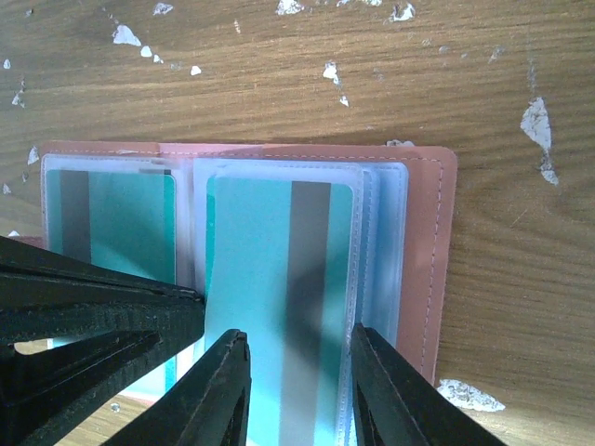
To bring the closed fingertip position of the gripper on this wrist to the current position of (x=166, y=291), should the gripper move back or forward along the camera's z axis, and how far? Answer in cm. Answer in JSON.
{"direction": "forward", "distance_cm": 2.6}

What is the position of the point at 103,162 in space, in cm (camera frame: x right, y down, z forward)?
(-7.3, -2.3, 13.5)

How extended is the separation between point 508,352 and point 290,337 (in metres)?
0.062

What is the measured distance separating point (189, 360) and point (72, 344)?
0.040m

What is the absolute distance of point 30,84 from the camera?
0.513ft

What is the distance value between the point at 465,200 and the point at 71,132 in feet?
0.505

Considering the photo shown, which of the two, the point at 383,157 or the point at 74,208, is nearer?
the point at 383,157

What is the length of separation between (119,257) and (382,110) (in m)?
0.107

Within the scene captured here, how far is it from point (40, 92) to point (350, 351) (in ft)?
0.540

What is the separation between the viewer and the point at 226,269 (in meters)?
0.116

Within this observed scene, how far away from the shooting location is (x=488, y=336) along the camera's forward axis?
4.08 inches

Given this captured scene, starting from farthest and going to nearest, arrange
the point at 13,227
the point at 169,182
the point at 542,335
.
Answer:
the point at 13,227, the point at 169,182, the point at 542,335

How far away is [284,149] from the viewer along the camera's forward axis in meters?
0.119

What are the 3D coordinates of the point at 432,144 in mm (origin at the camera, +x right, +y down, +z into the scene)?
(38, -23, 104)

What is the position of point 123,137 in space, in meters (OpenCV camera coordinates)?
(-0.069, -0.034, 0.142)

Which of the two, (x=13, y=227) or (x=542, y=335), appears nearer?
(x=542, y=335)

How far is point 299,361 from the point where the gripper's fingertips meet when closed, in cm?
1.4

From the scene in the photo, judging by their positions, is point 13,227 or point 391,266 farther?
point 13,227

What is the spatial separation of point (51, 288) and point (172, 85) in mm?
79

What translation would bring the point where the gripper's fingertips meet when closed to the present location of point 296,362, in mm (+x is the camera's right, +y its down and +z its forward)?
(-1, 8, 12)

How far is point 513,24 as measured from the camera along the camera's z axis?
0.309 feet

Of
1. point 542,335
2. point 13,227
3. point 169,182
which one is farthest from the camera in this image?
point 13,227

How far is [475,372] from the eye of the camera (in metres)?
0.106

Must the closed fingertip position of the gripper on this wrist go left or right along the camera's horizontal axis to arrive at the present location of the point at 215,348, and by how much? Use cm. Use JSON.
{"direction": "left", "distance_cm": 1.9}

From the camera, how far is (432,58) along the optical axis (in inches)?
3.99

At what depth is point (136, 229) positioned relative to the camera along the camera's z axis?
132mm

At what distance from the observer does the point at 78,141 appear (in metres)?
0.150
